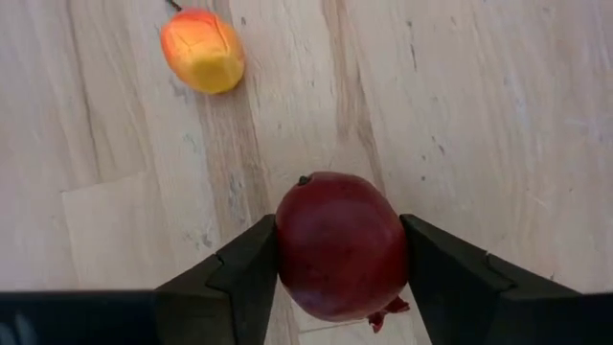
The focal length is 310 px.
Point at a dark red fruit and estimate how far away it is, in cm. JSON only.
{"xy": [343, 254], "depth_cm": 8.6}
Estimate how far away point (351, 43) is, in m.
0.125
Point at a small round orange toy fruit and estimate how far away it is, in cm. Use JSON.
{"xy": [201, 43], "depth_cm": 10.5}
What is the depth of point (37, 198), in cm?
13.8
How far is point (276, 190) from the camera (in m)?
0.129
